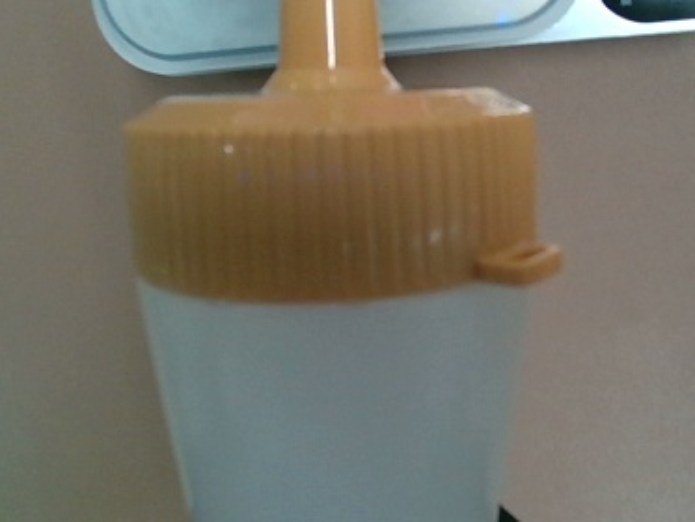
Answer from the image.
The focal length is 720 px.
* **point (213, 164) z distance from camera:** 7.5 cm.
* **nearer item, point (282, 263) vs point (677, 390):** Point (282, 263).
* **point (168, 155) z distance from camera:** 7.7 cm.
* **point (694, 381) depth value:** 26.6 cm.
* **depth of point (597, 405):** 27.9 cm.
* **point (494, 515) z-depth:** 11.0 cm.
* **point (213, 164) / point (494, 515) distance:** 7.0 cm.
